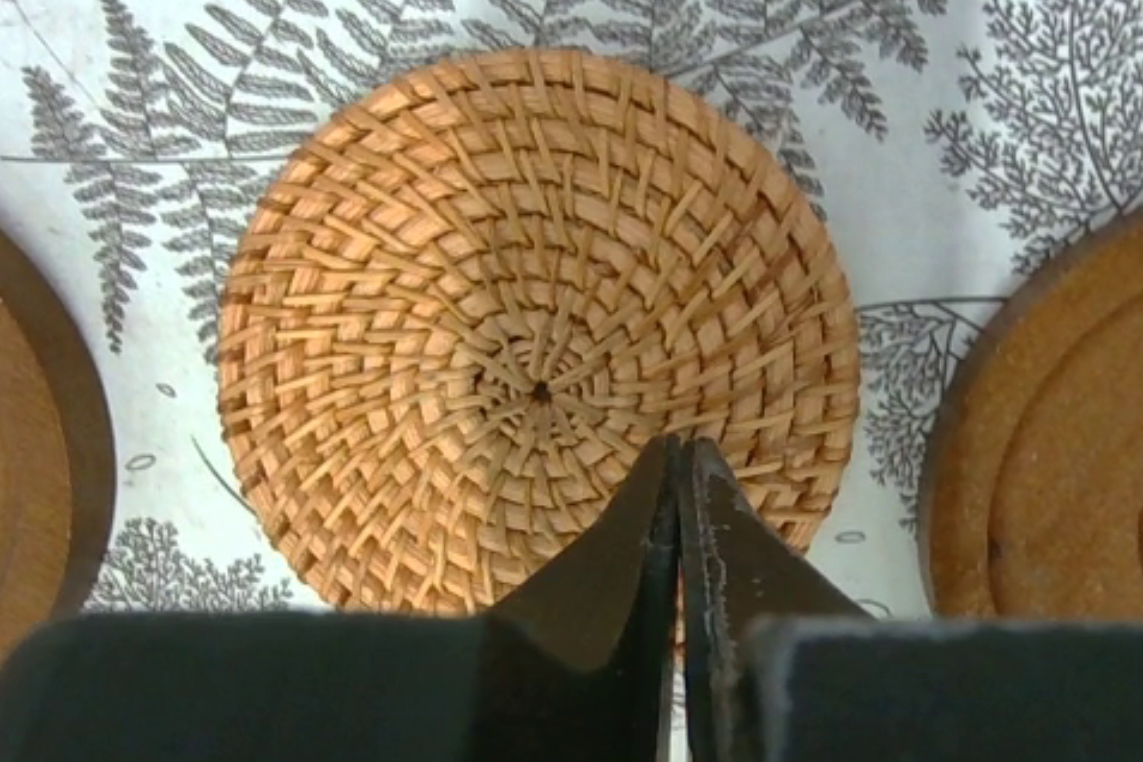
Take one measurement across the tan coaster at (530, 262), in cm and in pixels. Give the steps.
Actual size ≈ 10.3 cm
Edges: (222, 380), (837, 265)
Size in pixels = √((837 - 222)² + (380 - 265)²) = 626 px
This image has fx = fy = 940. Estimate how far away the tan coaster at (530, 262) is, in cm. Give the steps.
Distance from the camera = focal length · actual size / size in pixels = 940 · 10.3 / 626 = 15.5 cm
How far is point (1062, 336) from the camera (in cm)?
14.0
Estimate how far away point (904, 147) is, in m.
0.15
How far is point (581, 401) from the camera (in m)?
0.15
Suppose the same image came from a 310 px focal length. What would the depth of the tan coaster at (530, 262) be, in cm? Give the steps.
Distance from the camera = focal length · actual size / size in pixels = 310 · 10.3 / 626 = 5.1 cm
